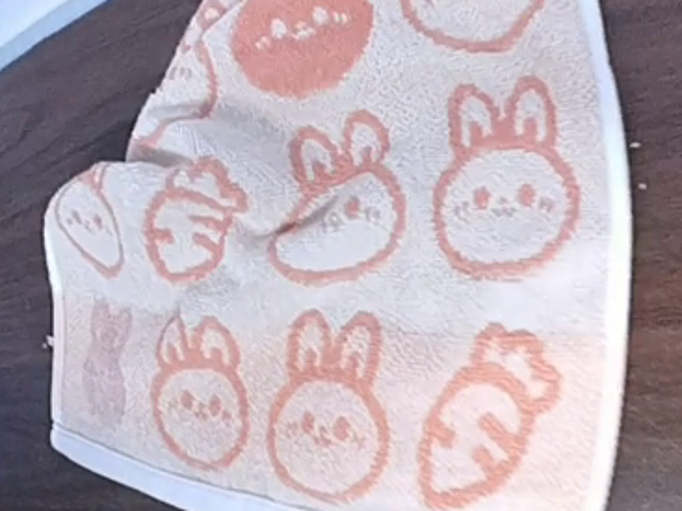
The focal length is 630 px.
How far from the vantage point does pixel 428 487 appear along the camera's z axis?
199mm

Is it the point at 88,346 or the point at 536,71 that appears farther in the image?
the point at 88,346

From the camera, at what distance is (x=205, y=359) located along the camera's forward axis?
24.0cm

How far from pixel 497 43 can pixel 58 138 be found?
231 millimetres

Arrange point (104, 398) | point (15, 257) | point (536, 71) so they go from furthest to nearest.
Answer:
point (15, 257) → point (104, 398) → point (536, 71)

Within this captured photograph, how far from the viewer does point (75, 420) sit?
278mm

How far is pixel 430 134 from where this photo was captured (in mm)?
205

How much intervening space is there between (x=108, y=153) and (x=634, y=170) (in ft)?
0.75

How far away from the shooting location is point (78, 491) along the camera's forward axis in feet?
0.92

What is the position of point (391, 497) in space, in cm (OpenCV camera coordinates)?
(1.7, 8.2, 20.4)

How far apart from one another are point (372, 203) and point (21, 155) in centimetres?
22.8

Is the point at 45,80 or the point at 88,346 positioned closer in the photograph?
the point at 88,346

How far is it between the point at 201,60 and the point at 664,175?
0.16 meters

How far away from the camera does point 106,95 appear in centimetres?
29.3

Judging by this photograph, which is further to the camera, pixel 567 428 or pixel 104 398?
pixel 104 398

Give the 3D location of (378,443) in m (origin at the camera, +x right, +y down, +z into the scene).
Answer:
(0.013, 0.064, 0.207)

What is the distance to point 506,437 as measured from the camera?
0.620ft

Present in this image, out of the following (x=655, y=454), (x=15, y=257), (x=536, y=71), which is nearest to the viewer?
(x=655, y=454)

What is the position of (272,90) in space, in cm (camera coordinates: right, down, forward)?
(-2.4, -5.7, 21.3)

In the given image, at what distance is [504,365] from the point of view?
19.0 cm

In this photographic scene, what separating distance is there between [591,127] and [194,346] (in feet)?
0.54

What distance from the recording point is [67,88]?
0.31m

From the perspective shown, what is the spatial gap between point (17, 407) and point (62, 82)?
180 millimetres
